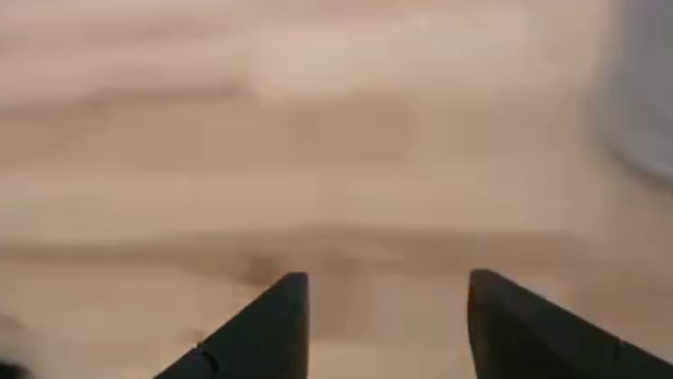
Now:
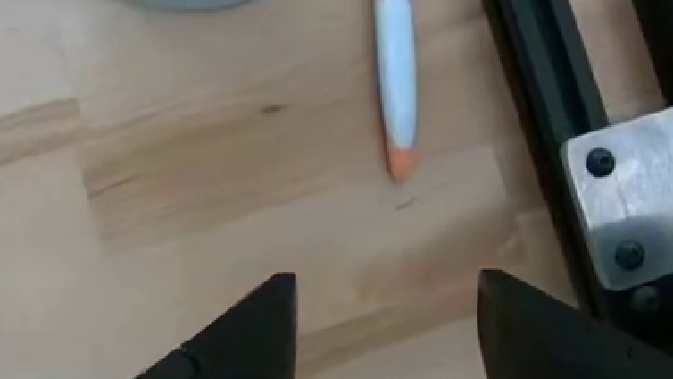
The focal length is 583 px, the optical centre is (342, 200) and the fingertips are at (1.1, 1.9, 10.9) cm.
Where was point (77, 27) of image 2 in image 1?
[599, 189]
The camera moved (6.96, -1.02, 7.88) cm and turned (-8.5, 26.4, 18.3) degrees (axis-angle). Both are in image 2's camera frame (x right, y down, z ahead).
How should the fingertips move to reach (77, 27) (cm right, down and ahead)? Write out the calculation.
In image 1: (599, 189)
Lens distortion: small
With the camera's turn undone = (599, 189) rotated by (8.5, -26.4, -18.3) degrees = (293, 72)
Shift in x = 293 - 77 = 216 px
Pixels from centre = 293 - 342 = -49 px
Depth = (focal length * move right - pixels from centre * move ahead) / shift = (583 * 6.96 - (-49) * 7.88) / 216 = (4057.68 - (-386.12)) / 216 = 4443.8 / 216 = 20.6 cm
Right of the camera ≈ -9.5 cm
Down from the camera ≈ -6.2 cm
Offset = (right, down, depth) - fingertips = (-9.5, -6.2, 20.6) - (1.1, 1.9, 10.9) = (-10.6, -8.1, 9.7) cm
Would closing now pinch that exact spot? no
